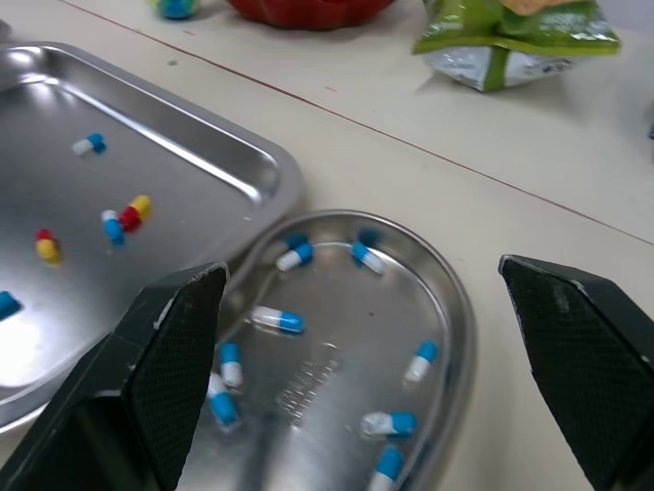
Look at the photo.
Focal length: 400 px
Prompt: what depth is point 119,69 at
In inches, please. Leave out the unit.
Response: 12.1

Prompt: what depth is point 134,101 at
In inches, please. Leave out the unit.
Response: 11.5

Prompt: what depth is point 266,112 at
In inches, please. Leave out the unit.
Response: 12.3

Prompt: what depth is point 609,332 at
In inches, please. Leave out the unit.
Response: 2.5

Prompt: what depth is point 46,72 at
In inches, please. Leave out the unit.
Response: 13.0

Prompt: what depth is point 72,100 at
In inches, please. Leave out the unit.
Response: 12.4

